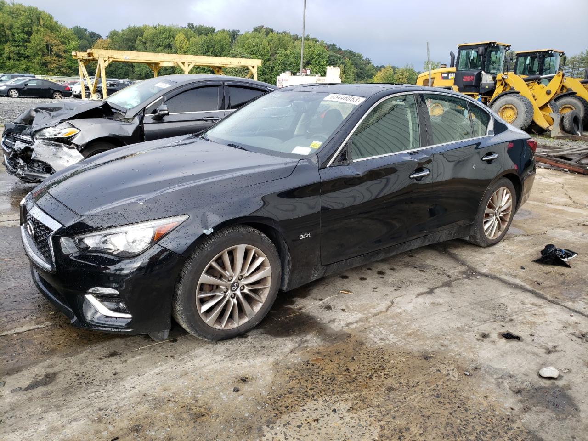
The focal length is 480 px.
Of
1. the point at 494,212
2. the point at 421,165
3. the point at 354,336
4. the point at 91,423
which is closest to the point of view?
the point at 91,423

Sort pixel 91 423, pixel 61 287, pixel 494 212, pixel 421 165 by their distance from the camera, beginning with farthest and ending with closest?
pixel 494 212 → pixel 421 165 → pixel 61 287 → pixel 91 423

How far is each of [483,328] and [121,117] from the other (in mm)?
5206

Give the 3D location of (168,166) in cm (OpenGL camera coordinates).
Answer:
(-83, 35, -316)

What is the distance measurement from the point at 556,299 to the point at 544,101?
13.2 metres

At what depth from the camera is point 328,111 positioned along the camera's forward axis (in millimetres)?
3711

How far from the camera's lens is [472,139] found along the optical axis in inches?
174

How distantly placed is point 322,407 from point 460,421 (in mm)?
688

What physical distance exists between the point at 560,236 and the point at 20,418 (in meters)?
5.41

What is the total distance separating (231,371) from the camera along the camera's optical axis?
2693mm

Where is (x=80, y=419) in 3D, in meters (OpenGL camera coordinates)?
(-1.01, -0.94, -2.27)

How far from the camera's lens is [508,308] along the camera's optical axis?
3.64 meters

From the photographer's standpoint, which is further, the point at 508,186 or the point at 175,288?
the point at 508,186

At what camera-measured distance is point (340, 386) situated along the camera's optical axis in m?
2.61

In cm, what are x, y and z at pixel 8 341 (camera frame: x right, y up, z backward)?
(-172, -73, -289)

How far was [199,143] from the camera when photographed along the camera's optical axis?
3869 millimetres

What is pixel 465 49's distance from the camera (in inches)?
667

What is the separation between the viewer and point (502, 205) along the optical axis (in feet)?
15.9

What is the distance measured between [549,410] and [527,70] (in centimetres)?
1931

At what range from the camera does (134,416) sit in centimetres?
231

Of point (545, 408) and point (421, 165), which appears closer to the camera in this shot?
point (545, 408)

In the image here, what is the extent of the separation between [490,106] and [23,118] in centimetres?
1337

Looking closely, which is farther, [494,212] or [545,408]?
[494,212]
